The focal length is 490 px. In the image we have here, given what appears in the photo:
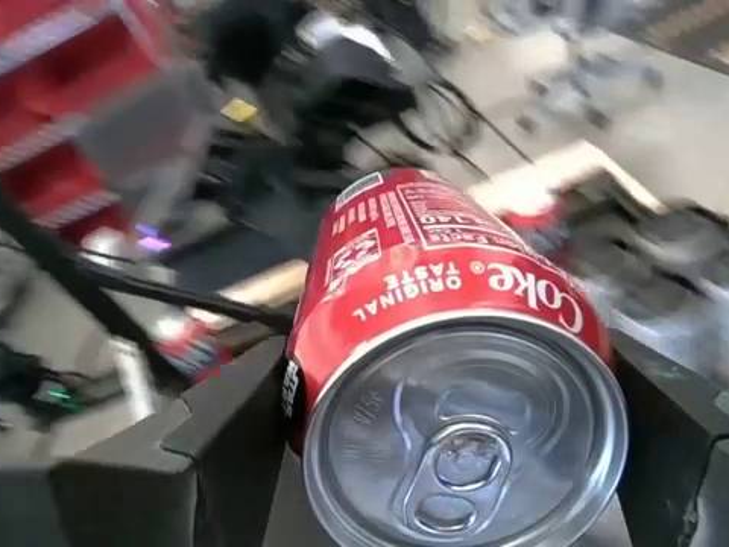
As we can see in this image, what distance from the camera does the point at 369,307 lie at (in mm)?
79

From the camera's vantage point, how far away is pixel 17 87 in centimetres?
223.3

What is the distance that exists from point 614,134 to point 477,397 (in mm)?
2655

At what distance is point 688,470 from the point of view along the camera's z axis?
6.3 centimetres

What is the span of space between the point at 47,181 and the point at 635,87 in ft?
10.05

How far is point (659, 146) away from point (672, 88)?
516 millimetres

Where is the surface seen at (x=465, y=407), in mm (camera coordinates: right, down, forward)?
(16, 22, 79)

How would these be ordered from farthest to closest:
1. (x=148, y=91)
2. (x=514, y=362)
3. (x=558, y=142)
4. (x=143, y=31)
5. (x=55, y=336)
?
(x=55, y=336)
(x=558, y=142)
(x=143, y=31)
(x=148, y=91)
(x=514, y=362)

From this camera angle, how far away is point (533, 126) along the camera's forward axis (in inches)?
106.76

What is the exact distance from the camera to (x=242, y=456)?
75 mm

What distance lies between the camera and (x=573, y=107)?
8.791 feet

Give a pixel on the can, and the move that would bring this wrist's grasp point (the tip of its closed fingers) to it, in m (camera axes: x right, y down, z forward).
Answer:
(450, 365), offset (0.001, -0.005, -0.032)

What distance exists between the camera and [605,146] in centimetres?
230.8

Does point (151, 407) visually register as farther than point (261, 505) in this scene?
Yes

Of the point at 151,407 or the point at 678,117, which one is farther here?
the point at 678,117

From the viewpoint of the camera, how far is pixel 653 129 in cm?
223.6

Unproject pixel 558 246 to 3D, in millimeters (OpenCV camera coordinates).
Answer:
(226, -31, 569)

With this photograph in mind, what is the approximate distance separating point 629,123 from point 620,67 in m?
0.53
